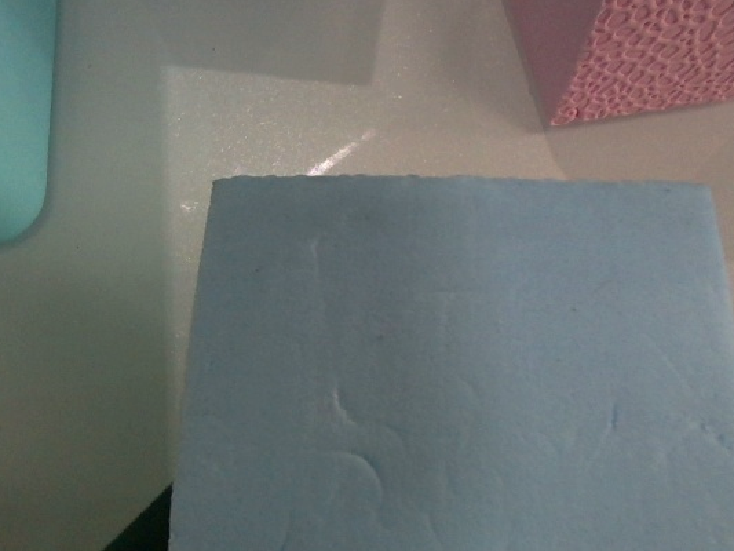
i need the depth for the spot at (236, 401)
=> The spot at (236, 401) is at a depth of 0.058 metres.
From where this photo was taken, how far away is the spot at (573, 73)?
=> The range from the camera to the spot at (573, 73) is 0.123 metres.
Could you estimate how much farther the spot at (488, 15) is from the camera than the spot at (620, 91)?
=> Relative to the camera, the spot at (488, 15) is deeper than the spot at (620, 91) by 0.028 metres.
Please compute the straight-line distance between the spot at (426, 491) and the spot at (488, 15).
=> The Euclidean distance from the spot at (426, 491) to the spot at (488, 15) measures 0.143 metres.
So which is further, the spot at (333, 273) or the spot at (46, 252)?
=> Comparing the spot at (333, 273) with the spot at (46, 252), the object at greater depth is the spot at (46, 252).
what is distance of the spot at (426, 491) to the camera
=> The camera's distance to the spot at (426, 491) comes out to 0.054 metres.
